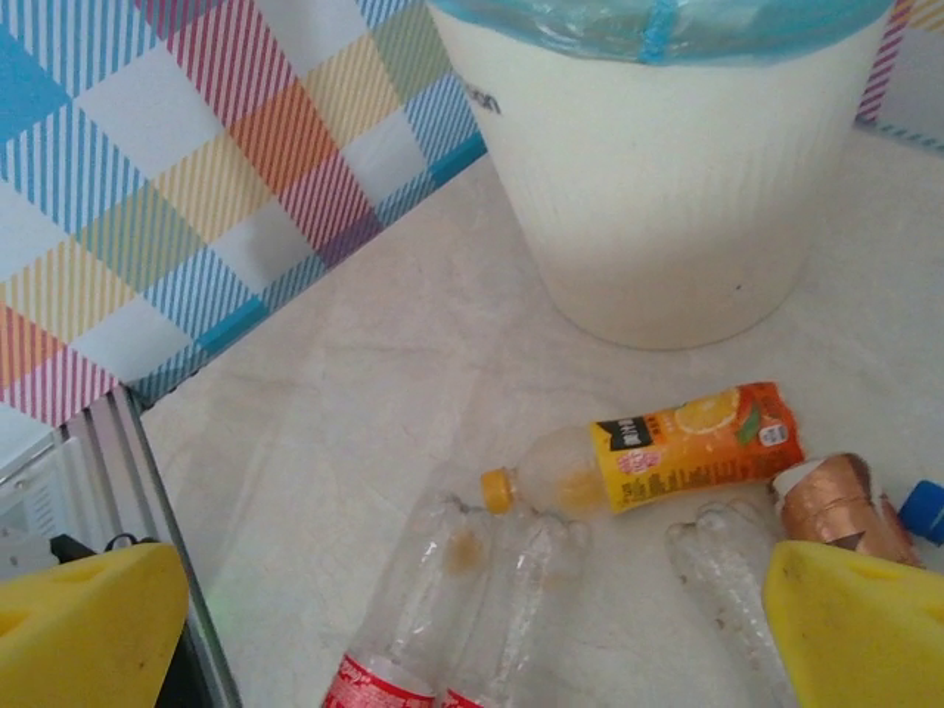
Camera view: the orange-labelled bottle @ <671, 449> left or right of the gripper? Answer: right
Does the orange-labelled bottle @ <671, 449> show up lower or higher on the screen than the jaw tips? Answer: higher
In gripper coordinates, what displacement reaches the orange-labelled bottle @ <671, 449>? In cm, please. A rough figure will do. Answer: right: 13 cm / down: 14 cm / forward: 23 cm
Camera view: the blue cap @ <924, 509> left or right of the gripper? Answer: right
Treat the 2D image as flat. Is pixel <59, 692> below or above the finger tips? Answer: below
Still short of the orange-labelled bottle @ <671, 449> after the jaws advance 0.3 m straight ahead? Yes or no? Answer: no
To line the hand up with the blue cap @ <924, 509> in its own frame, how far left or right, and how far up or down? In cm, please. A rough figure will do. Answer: right: 25 cm / down: 14 cm
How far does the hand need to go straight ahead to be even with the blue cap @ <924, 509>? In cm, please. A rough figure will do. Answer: 18 cm
